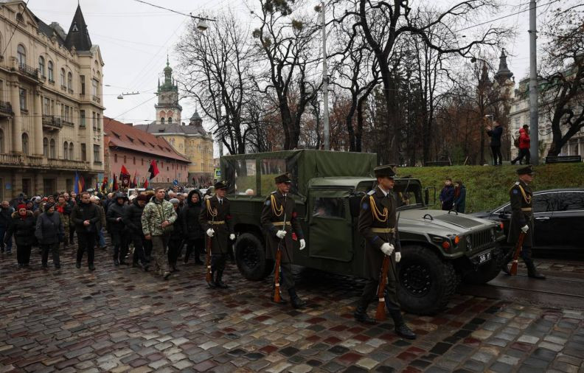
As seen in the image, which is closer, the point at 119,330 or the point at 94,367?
the point at 94,367

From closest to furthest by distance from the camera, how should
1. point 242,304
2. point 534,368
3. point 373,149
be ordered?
point 534,368 < point 242,304 < point 373,149

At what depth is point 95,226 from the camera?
10.5 m

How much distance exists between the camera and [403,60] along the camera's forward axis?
1043 inches

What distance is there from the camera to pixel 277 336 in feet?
17.6

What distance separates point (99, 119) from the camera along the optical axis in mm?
52375

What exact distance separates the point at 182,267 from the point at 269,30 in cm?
2048

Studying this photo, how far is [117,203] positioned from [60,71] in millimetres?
41300

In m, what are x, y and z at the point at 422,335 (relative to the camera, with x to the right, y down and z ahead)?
(1.71, 1.94, 5.26)

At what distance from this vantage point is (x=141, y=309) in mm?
6711

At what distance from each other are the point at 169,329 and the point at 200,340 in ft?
2.25

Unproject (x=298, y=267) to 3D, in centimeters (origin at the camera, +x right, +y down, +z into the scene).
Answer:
(15, 197, 987)

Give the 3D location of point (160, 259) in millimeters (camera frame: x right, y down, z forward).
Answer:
(-3003, 1674, 9211)

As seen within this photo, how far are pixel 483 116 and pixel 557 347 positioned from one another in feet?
117

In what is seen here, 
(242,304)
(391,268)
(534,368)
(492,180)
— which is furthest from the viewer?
(492,180)

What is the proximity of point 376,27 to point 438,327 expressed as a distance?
19688 millimetres

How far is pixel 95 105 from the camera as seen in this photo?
50.5 metres

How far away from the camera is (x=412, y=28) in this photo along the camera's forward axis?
19.1 metres

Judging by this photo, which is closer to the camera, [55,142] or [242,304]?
[242,304]

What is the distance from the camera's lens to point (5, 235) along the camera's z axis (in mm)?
14203

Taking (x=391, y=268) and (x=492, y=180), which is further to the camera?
(x=492, y=180)

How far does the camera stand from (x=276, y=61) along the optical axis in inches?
1059

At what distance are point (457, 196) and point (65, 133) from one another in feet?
148
